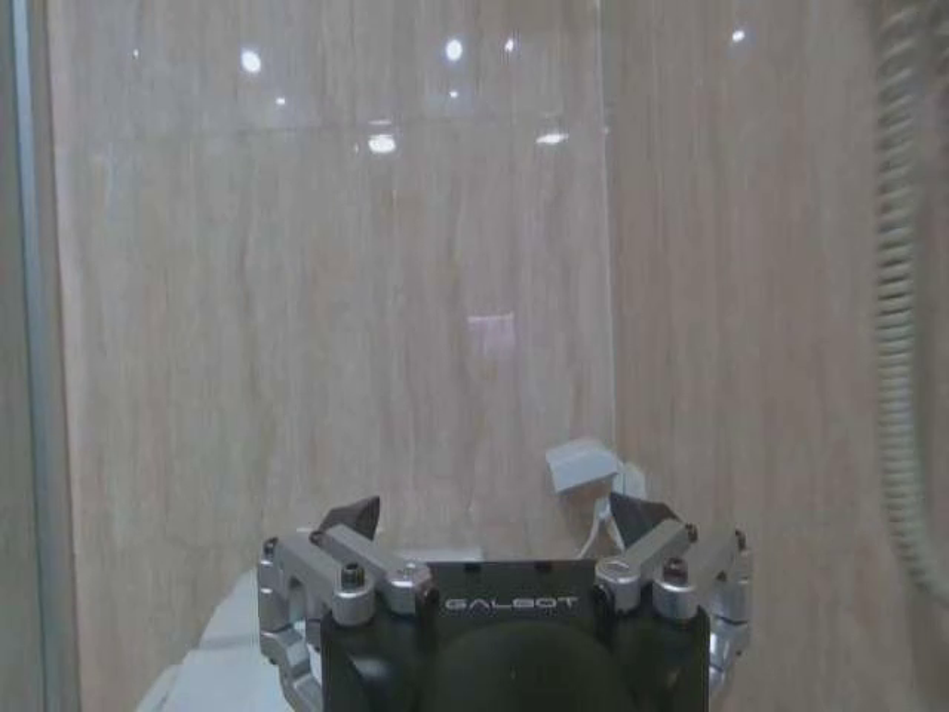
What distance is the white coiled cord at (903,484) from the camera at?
26.1 cm
